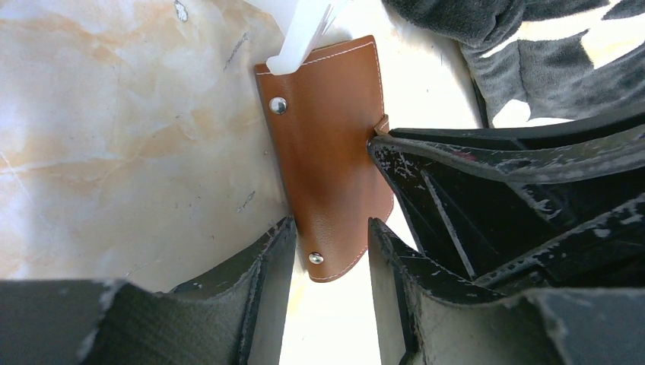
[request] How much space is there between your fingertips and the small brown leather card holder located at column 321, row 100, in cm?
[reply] 5.5 centimeters
